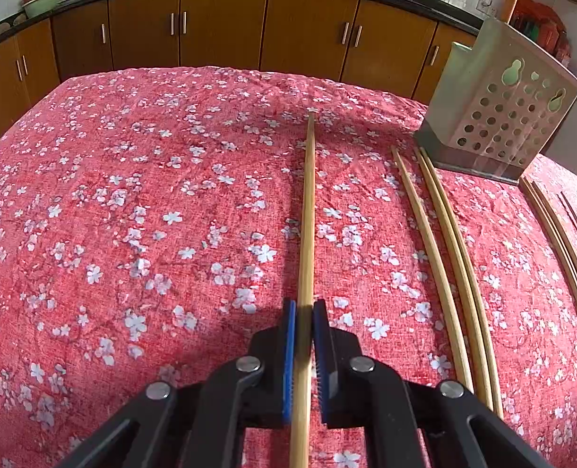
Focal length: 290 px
What depth does the camera see the spot at x=348, y=202 at (millimeters)?
Answer: roughly 183 mm
the camera and the spot at x=232, y=262 less than 100 mm apart? Yes or no?
Answer: no
For this image, determine the depth of the spot at x=121, y=177. Answer in millimeters.
Answer: roughly 172 mm
From where the camera is, is the spot at x=245, y=12 the more distant one compared to the spot at x=381, y=319? Yes or no?
Answer: yes
What's the range from the camera to the spot at x=251, y=82 (millimeters)?
Answer: roughly 286 mm
How far is the spot at x=242, y=380 from me, looking through this camera (millimeters)?
Answer: roughly 71 mm
